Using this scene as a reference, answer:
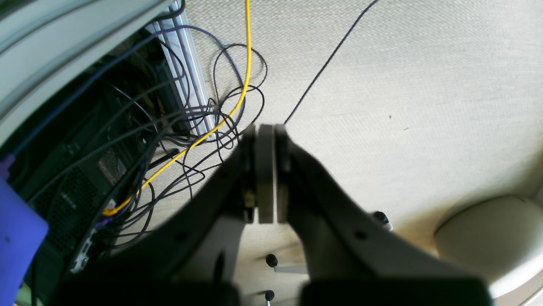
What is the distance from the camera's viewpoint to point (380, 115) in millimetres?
624

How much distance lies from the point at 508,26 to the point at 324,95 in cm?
42.9

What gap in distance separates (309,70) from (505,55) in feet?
1.56

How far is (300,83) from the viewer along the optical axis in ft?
1.81

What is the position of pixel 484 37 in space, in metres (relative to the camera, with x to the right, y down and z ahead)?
(0.483, -0.262, 0.519)

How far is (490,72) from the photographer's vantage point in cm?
57.6

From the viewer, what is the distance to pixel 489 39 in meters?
0.52

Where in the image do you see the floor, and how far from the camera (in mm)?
[403, 85], 574 mm

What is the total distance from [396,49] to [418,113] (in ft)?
0.69

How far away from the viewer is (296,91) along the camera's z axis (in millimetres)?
564

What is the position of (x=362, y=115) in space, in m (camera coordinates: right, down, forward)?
(0.243, -0.100, 0.618)

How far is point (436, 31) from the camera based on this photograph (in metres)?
0.50

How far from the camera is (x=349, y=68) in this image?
1.756 ft

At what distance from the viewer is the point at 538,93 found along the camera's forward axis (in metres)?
0.63

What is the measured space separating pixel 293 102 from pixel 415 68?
0.30 meters
